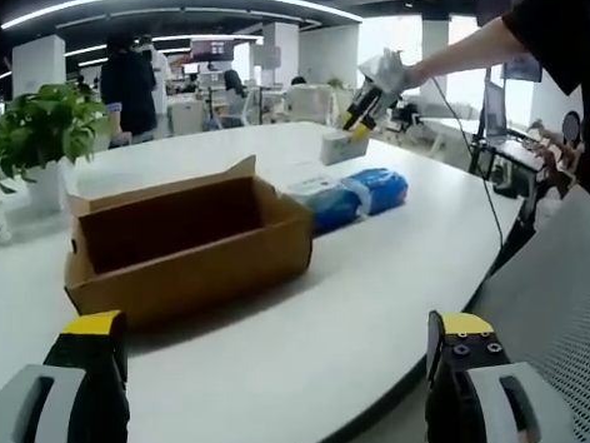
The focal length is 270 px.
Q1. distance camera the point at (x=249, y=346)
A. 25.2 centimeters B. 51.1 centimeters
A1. A.

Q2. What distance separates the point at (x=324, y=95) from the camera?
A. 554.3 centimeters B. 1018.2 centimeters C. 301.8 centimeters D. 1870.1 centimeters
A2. C.

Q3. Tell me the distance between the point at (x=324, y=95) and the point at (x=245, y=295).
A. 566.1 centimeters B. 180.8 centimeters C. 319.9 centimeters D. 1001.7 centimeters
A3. C.

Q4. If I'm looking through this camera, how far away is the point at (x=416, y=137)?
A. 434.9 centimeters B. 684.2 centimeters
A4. A.

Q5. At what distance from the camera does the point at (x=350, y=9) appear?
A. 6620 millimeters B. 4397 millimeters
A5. B.

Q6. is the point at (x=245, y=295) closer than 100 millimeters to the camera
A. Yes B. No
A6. B.

